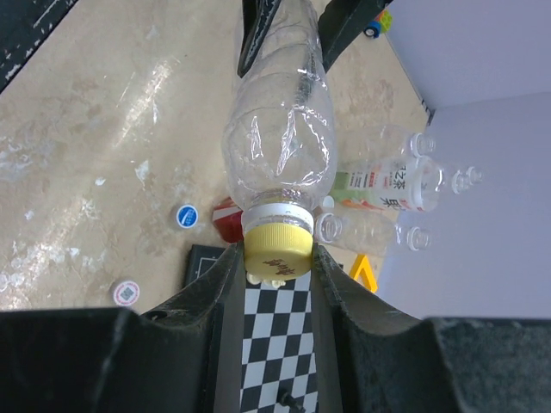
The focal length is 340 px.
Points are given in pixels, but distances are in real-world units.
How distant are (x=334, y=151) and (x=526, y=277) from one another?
0.63 meters

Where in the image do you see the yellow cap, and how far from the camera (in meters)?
(277, 247), 0.133 meters

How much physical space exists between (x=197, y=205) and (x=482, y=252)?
0.58 m

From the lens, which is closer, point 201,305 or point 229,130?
point 201,305

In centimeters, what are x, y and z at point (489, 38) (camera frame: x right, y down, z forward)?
(44.0, -36.9, 71.1)

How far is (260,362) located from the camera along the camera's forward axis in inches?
2.56

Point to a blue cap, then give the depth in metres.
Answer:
(186,216), 0.414 metres

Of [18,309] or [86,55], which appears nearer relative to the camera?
[18,309]

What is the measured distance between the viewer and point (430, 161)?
515 millimetres

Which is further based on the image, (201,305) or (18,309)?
(18,309)

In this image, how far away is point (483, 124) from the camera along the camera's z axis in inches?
32.67

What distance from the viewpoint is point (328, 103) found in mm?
177

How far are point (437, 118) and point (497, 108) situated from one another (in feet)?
0.47

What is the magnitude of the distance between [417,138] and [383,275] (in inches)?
17.08

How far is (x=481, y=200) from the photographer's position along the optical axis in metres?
0.74

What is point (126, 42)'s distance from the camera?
36.8 centimetres

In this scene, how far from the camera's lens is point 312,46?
0.19 metres

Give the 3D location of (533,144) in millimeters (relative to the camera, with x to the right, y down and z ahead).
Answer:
(547, -145, 729)

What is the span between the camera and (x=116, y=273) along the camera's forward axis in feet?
1.23
